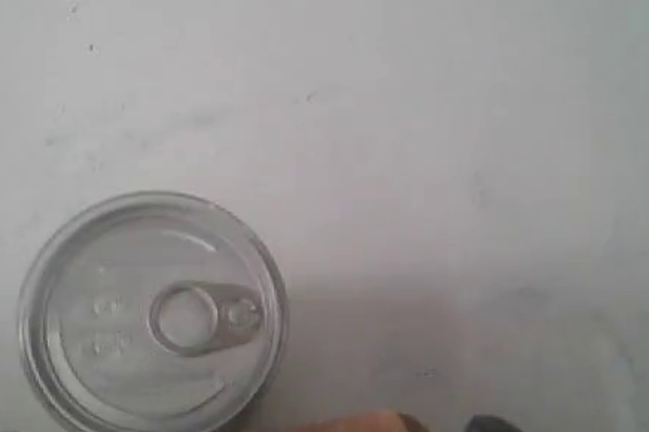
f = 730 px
Width-wise, the lid at (152, 310) comes in at 7.2 centimeters.
Looking through the camera, the lid at (152, 310) is about 20.6 centimeters away.
